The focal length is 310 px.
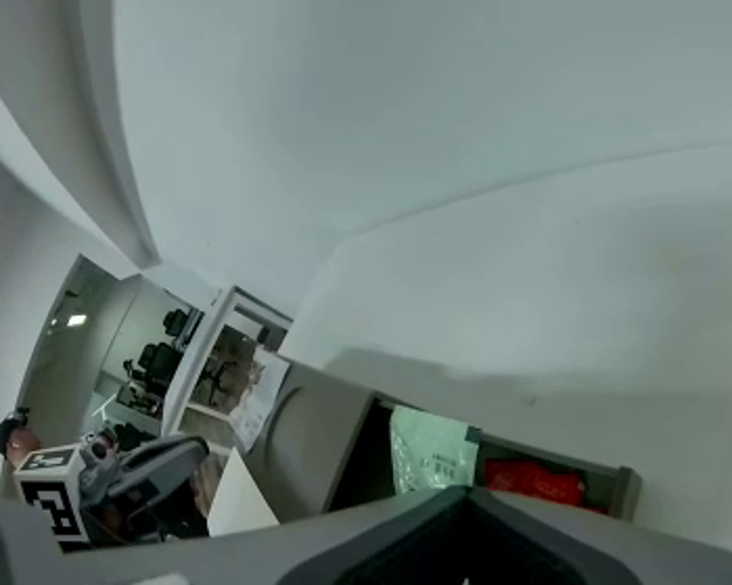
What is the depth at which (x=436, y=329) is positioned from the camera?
28.9 centimetres

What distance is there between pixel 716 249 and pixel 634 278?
0.058 meters

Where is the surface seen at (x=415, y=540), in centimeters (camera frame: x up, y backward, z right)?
(-6.6, -6.9, 0.9)

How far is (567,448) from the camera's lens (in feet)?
0.455

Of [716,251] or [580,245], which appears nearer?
[716,251]

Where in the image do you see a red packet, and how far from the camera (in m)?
(534, 481), 0.125 m

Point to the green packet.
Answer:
[431,446]

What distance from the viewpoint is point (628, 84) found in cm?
16.6

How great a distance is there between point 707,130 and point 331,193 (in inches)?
20.41

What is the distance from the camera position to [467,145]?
0.319 m

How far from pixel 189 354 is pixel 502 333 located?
2.364 m

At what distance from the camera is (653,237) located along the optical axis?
0.515 ft

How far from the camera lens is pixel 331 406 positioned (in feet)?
0.744

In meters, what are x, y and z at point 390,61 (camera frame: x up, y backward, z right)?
(0.224, -0.283, 0.009)

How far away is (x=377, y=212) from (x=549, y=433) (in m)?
0.445

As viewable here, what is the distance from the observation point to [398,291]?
15.03 inches

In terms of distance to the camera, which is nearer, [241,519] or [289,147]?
[241,519]

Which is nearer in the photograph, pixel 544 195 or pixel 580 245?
pixel 580 245

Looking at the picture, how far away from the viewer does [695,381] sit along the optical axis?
0.321 ft
